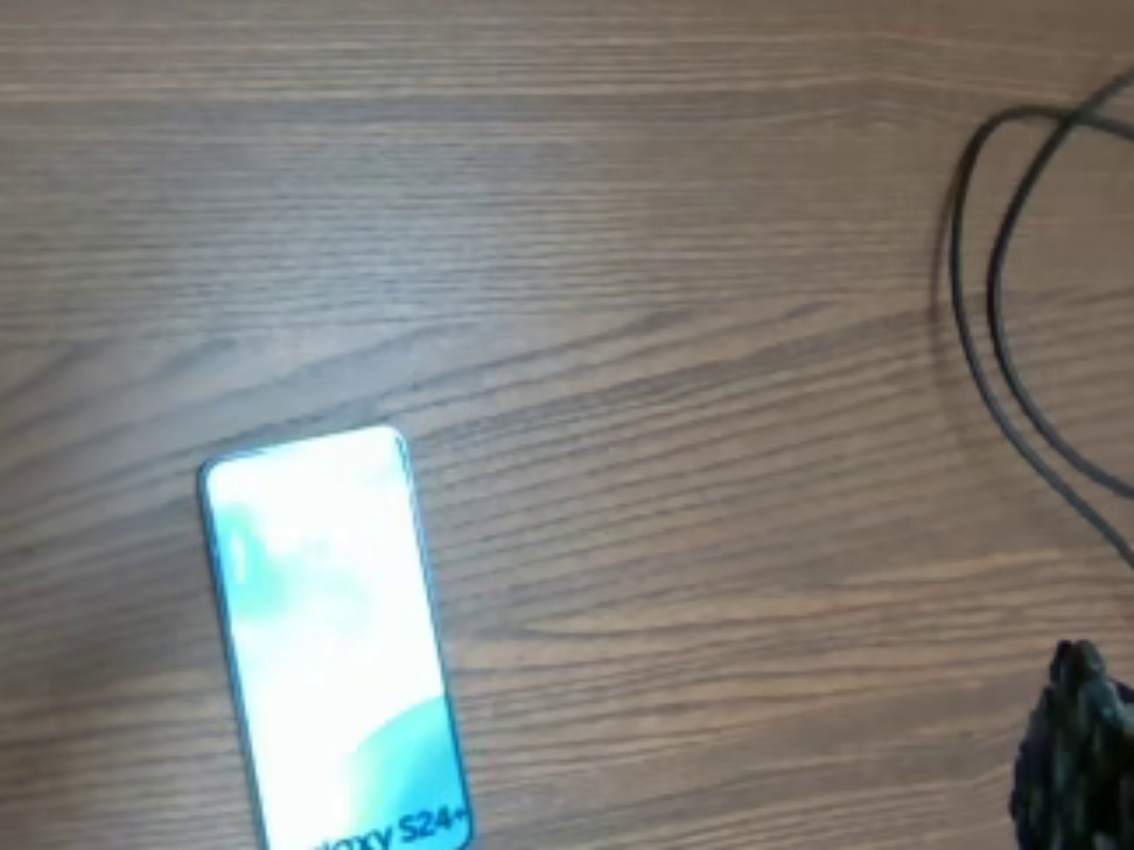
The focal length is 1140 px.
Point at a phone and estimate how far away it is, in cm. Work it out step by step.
Location: (306, 505)
Edges: (236, 682), (439, 646)
Span in the image = sqrt((439 - 236)^2 + (682 - 646)^2) = 206 px
Actual span: about 7.4 cm
Distance from the camera = focal length * actual span / span in the image = 1140 * 7.4 / 206 = 41.0 cm
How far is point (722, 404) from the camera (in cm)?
48.1
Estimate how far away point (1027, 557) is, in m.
0.516
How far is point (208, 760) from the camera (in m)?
0.401
